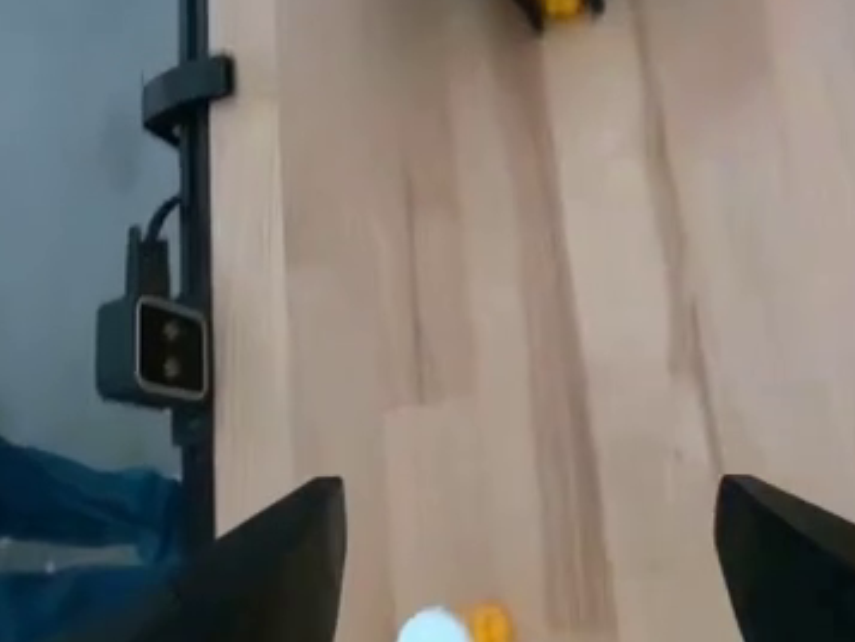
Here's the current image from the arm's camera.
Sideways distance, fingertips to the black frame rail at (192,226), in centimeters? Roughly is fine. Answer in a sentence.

The lateral move that lines the hand up with the black frame rail at (192,226) is 15 cm to the left.

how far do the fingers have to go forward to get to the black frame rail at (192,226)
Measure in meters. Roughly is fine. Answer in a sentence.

The black frame rail at (192,226) lies ahead of the gripper tips, along the gripper axis, by 0.31 m.

